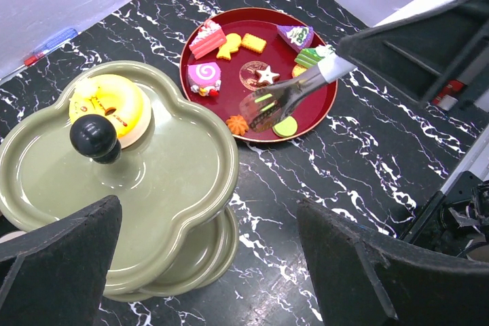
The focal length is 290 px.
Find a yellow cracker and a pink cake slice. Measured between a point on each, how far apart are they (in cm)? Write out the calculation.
Yellow cracker: at (252, 42), depth ≈ 59.1 cm
Pink cake slice: at (210, 37), depth ≈ 55.8 cm
Gap in the image plane ≈ 8.5 cm
Depth gap = 59.1 − 55.8 = 3.3 cm
Distance = √(gap in the image plane² + depth gap²) = √(8.5² + 3.3²) = 9.1 cm
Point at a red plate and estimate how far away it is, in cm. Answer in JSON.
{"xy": [278, 54], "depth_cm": 59.7}
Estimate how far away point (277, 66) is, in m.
0.588
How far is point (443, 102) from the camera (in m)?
0.198
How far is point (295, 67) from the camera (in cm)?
57.5
